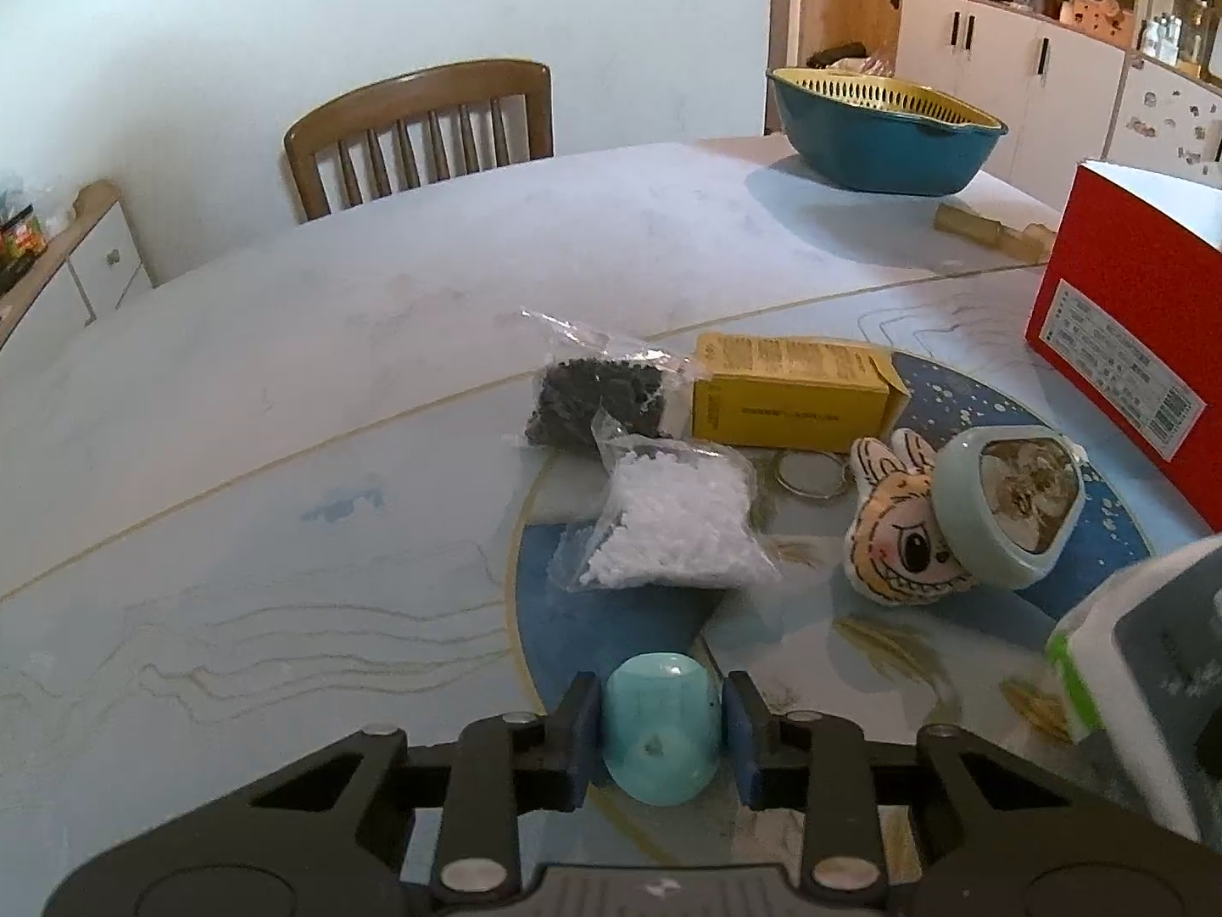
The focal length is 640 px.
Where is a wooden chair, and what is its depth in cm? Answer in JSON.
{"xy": [427, 90], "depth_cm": 77.3}
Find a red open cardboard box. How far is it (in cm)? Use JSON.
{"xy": [1177, 345], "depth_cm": 20.4}
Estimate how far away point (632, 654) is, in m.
0.184
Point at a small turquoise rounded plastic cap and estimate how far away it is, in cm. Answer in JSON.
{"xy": [661, 735], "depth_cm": 13.2}
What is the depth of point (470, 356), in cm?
27.8
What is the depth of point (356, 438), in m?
0.245
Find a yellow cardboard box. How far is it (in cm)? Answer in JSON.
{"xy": [791, 392], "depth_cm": 21.6}
